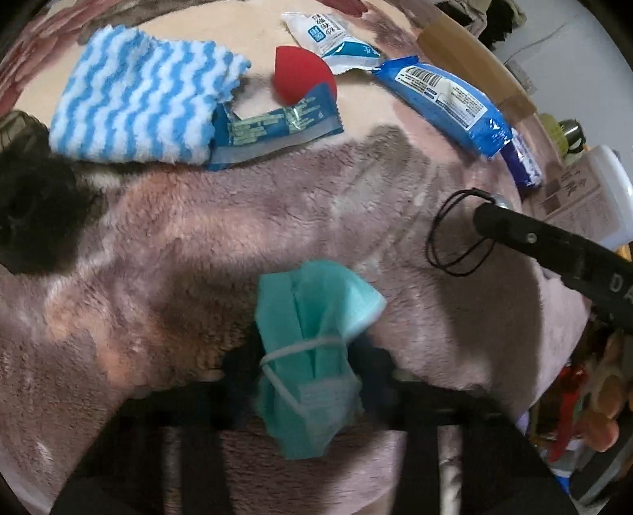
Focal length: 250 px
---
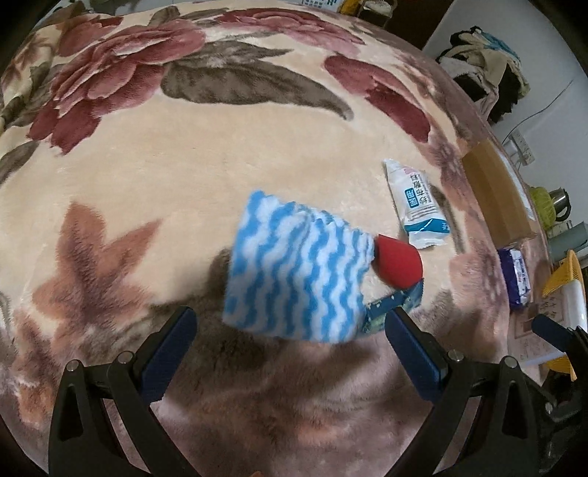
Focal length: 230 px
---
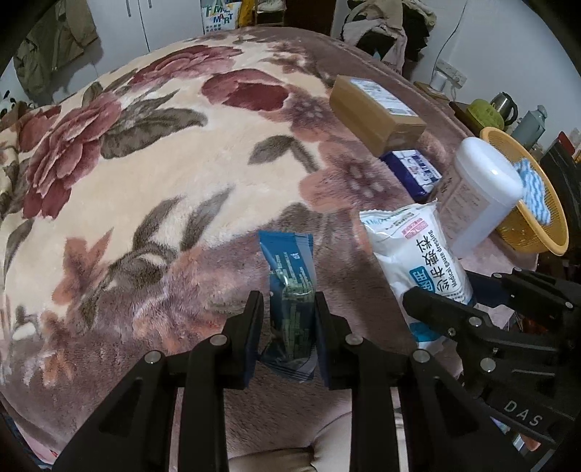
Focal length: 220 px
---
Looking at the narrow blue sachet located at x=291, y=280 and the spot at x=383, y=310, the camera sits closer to the narrow blue sachet located at x=291, y=280.
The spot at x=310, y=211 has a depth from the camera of 27 cm.
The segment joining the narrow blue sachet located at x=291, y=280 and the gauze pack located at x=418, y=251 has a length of 7 cm.
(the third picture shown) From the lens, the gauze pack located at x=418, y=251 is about 10 cm away.
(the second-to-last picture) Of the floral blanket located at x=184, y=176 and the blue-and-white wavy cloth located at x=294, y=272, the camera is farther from the floral blanket.
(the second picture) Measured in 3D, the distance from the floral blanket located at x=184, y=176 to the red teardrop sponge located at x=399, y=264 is 21 cm.
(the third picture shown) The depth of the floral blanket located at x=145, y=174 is 30 cm.
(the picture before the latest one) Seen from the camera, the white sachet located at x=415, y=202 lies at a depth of 19 cm.
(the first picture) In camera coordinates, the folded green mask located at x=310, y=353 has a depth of 9 cm.
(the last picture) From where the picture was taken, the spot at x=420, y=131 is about 30 cm away.
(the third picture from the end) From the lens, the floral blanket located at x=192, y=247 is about 11 cm away.
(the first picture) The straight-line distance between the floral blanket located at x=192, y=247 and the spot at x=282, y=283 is 5 cm.
